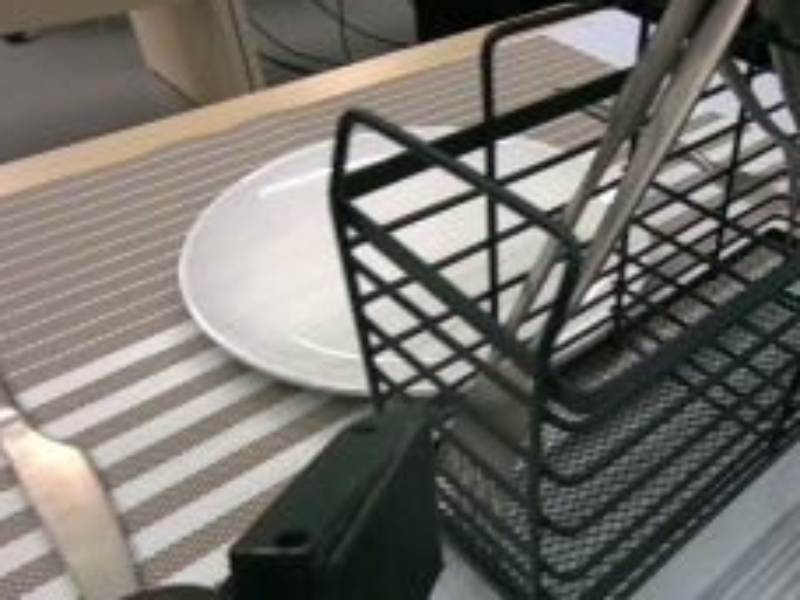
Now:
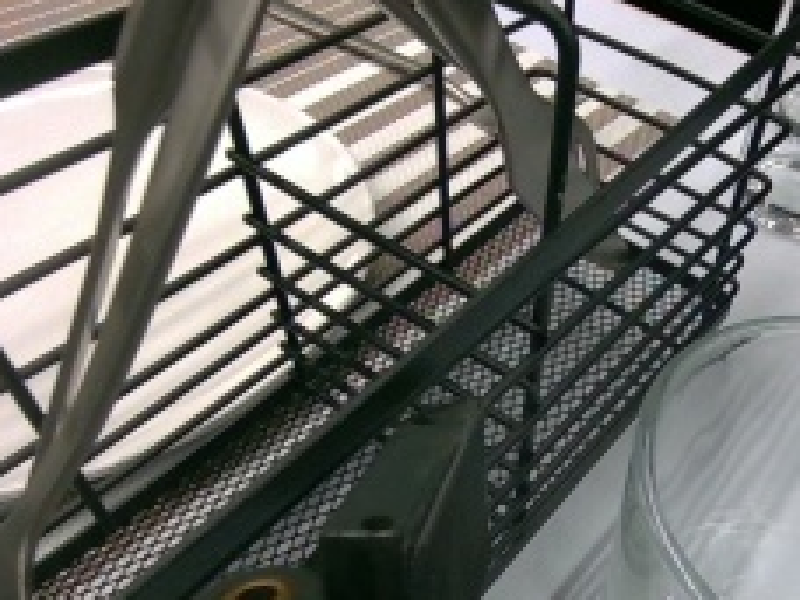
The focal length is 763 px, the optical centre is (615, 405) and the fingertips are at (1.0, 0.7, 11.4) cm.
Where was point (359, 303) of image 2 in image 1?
[659, 286]
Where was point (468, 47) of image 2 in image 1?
[798, 99]
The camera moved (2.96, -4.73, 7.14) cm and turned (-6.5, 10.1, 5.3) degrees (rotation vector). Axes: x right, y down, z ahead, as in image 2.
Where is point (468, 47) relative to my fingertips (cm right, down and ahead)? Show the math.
Same point in image 1: (798, 99)
Lens distortion: small
With the camera's turn undone = (798, 99) rotated by (6.5, -10.1, -5.3) degrees = (633, -8)
Disparity in x = 633 − 468 = 165 px
Pixels from centre = 633 − 615 = 18 px
Depth = (focal length × move right − pixels from centre × move ahead) ÷ disparity = (763 × 2.96 − 18 × 7.14) ÷ 165 = (2258.48 − 128.52) ÷ 165 = 2129.96 ÷ 165 = 12.9 cm
Right of the camera = (x − centre x) × depth ÷ focal length = (468 − 615) × 12.9 ÷ 763 = -2.5 cm
Down from the camera = (y − centre y) × depth ÷ focal length = (47 − 405) × 12.9 ÷ 763 = -6.1 cm
From the fingertips = (right, down, depth) − fingertips = (-2.5, -6.1, 12.9) − (1.0, 0.7, 11.4) = (-3.5, -6.8, 1.5) cm
Between the fingers? no
